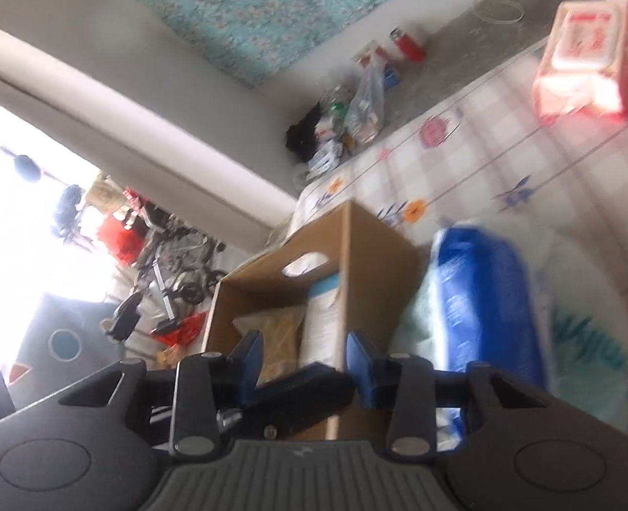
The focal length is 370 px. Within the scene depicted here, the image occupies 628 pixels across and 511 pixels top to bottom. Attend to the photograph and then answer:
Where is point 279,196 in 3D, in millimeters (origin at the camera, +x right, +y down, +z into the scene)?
(-168, -289, 1793)

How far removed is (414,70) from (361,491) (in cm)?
180.2

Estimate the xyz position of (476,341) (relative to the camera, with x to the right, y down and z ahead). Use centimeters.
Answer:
(9.1, 4.8, 18.9)

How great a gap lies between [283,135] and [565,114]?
1.726 metres

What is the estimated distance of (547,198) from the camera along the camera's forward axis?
31.7 cm

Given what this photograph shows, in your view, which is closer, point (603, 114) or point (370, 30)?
point (603, 114)

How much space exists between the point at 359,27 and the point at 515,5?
2.528 ft

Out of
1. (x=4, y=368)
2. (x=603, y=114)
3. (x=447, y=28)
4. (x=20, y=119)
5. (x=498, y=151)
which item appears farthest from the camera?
(x=4, y=368)

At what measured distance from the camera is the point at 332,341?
0.438 m

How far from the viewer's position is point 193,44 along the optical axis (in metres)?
1.640

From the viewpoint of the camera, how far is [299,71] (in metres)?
1.781

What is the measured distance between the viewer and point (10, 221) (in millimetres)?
2045

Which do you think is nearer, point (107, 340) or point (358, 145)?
point (358, 145)

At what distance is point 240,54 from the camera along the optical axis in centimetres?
168.8

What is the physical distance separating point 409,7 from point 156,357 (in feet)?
8.489

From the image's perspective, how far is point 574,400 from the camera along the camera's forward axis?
16.8 cm

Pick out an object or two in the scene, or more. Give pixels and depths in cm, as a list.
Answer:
- cardboard box (376,248): 37.7 cm
- blue plastic pack (484,307): 19.5 cm

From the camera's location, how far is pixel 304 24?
1.542 metres
